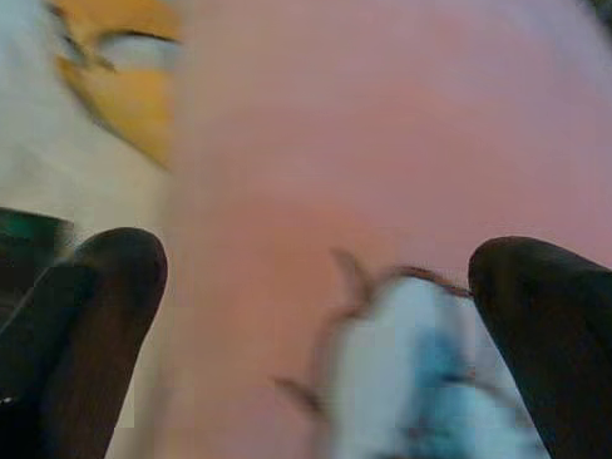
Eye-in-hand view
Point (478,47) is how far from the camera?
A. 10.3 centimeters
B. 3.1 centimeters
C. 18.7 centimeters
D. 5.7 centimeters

C.

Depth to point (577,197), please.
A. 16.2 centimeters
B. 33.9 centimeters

A.

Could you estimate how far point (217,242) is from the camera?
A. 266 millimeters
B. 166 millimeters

B.

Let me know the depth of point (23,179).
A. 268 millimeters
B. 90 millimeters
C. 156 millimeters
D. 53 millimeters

A.

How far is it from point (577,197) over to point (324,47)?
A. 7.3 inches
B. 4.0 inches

B.

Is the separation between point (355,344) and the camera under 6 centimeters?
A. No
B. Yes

A.

